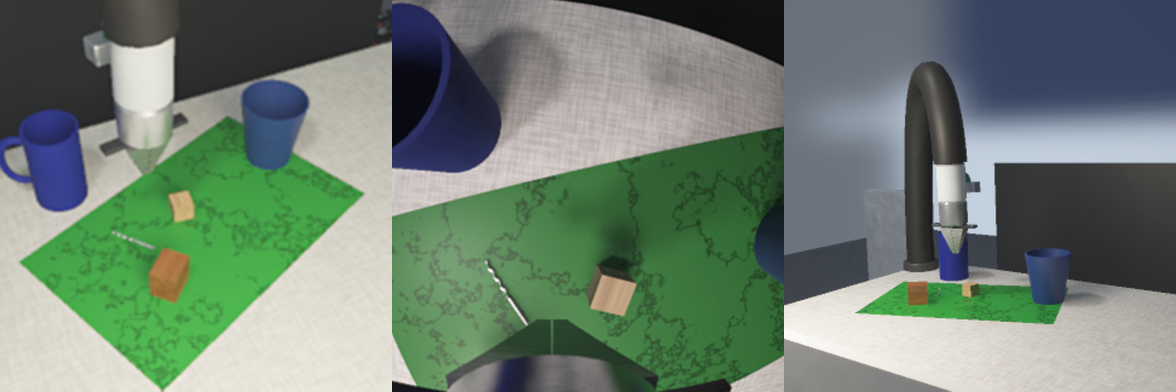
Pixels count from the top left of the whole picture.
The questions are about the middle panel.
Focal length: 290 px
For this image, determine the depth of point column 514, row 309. Approximately 19.8 cm
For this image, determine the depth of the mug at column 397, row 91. Approximately 14.3 cm
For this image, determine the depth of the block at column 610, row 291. Approximately 18.3 cm
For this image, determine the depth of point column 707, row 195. Approximately 21.4 cm
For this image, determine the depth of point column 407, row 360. Approximately 19.1 cm
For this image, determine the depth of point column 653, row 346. Approximately 21.6 cm
